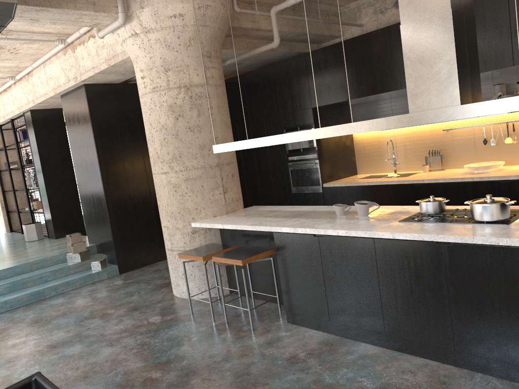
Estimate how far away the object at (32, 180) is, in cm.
1060.5
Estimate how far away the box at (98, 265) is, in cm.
711.7
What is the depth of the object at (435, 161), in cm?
673.0
